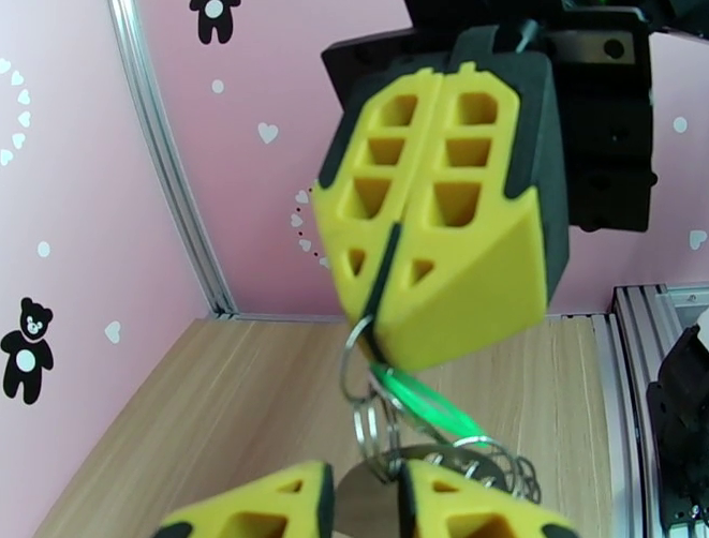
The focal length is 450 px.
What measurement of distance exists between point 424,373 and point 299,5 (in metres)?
0.543

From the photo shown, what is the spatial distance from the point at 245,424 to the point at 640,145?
0.569 m

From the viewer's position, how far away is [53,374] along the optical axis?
1.733ft

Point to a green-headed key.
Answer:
[422,405]

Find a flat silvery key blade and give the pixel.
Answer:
(365, 502)

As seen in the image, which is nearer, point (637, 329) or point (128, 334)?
point (637, 329)

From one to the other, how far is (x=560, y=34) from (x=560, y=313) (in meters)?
0.657

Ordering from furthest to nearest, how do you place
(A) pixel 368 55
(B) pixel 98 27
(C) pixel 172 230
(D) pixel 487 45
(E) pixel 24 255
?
(C) pixel 172 230
(B) pixel 98 27
(E) pixel 24 255
(A) pixel 368 55
(D) pixel 487 45

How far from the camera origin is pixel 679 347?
32.0 centimetres

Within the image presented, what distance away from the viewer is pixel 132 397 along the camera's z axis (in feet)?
2.170

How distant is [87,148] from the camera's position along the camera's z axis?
2.003 feet

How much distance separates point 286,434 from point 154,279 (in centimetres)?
39.5

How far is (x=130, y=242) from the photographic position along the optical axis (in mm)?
702

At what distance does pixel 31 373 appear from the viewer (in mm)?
493

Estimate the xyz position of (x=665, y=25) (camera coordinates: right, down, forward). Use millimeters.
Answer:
(135, -106, 135)

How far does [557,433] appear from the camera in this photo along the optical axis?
43.7cm

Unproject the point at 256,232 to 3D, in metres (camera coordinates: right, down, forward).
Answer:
(-0.174, -0.065, 0.791)

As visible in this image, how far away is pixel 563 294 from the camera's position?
2.158 ft

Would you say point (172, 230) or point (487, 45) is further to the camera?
point (172, 230)
